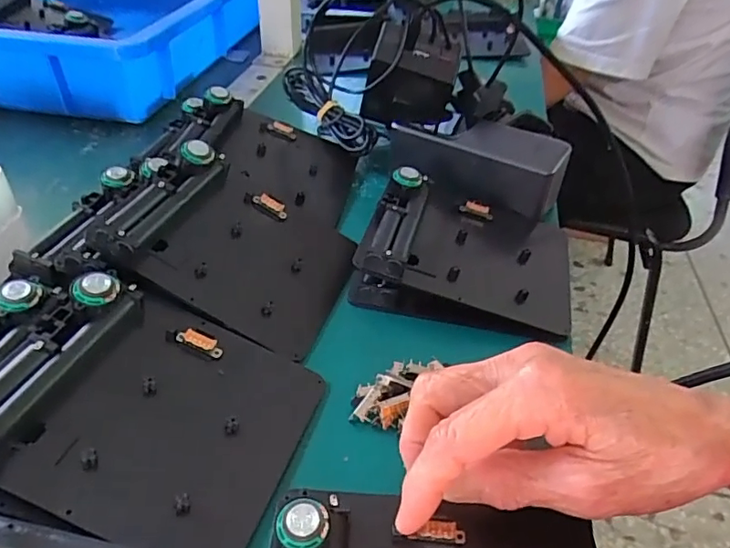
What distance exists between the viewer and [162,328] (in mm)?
284

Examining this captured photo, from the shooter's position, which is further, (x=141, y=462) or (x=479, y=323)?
(x=479, y=323)

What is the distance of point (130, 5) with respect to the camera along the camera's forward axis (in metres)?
0.996

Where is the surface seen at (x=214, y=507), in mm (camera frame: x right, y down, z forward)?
(-62, 97, 225)

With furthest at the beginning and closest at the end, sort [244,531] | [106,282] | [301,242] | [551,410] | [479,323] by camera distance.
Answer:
[301,242] > [479,323] > [106,282] > [244,531] > [551,410]

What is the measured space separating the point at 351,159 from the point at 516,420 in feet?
0.998

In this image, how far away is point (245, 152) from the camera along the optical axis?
1.389 feet

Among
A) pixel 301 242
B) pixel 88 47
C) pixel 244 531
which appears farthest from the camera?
pixel 88 47

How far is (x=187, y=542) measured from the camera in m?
0.212

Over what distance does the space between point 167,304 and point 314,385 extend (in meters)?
0.090

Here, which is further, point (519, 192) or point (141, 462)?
point (519, 192)

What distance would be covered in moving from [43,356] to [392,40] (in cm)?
34.5

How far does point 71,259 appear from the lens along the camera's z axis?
0.951ft

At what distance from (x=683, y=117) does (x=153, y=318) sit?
983 millimetres

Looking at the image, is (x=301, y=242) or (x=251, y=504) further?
(x=301, y=242)

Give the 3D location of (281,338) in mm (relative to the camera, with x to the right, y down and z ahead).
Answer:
(-46, 36, 300)

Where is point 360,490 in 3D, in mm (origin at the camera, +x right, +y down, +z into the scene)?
(-2, 96, 240)

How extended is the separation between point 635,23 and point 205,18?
24.74 inches

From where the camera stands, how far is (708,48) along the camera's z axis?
2.868 feet

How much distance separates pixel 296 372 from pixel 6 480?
0.427 feet

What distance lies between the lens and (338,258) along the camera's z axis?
14.21 inches

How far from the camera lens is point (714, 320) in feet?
4.947

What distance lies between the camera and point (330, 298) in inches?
13.19
